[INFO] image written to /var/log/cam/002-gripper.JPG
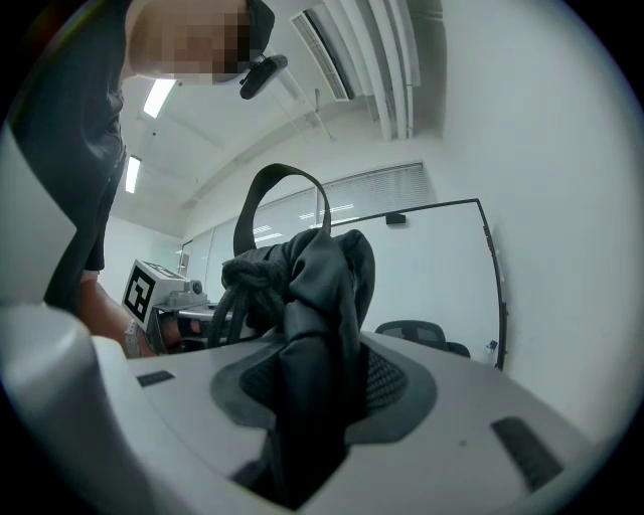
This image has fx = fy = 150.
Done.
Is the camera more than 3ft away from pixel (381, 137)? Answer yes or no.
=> yes
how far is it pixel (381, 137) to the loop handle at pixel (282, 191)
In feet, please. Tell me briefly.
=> I'd say 4.4ft.
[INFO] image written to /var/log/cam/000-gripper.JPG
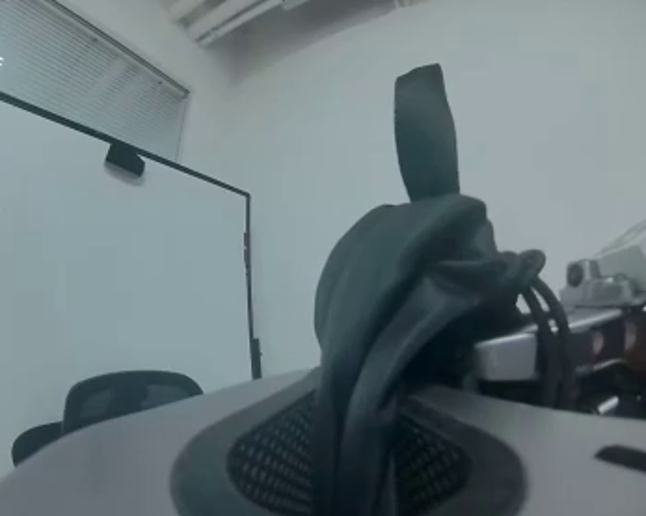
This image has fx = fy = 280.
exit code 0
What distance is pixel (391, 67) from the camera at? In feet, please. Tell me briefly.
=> Maybe 3.5ft.
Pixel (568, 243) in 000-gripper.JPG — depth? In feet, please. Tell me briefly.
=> About 2.3ft from the camera.
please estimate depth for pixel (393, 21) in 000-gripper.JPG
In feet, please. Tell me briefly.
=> Maybe 3.5ft.
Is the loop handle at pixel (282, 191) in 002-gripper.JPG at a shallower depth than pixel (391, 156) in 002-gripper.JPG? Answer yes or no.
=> no
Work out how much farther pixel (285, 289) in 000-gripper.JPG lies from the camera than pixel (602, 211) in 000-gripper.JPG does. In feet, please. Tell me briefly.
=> My estimate is 1.7ft.
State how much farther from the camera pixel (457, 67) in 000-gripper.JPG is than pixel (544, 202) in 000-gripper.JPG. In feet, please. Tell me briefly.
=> 0.6ft farther.
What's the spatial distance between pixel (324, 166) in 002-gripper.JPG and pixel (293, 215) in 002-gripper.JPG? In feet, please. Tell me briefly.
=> About 2.2ft apart.
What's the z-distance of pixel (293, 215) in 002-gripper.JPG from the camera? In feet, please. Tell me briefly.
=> Pixel (293, 215) in 002-gripper.JPG sits about 5.5ft away.
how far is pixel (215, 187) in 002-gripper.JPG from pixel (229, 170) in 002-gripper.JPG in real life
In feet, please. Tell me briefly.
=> ~2.5ft
